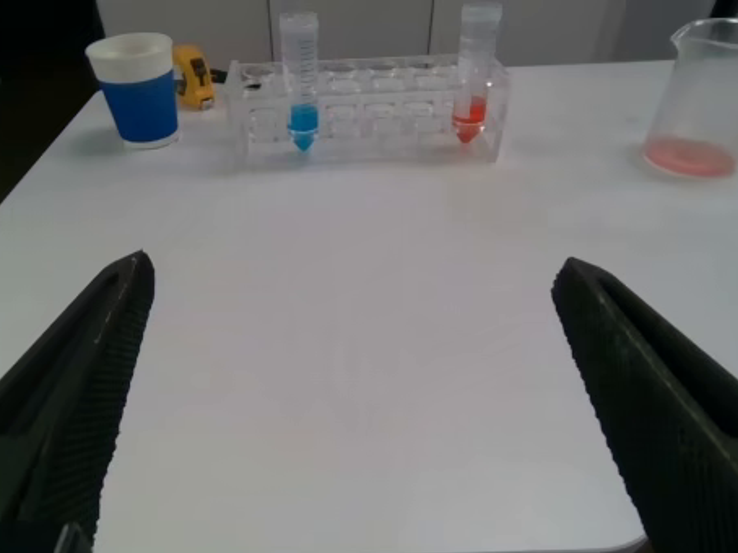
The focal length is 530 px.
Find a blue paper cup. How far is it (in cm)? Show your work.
Position in the image: (130, 57)
Edge pixels: (128, 35), (136, 147)
Apparent size = √((136 − 128)² + (147 − 35)²) = 112 px
Actual size ≈ 10.5 cm
Depth = focal length × actual size ÷ apparent size = 530 × 10.5 ÷ 112 = 49.7 cm
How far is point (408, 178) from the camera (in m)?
0.451
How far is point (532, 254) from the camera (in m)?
0.366
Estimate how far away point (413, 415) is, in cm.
26.9
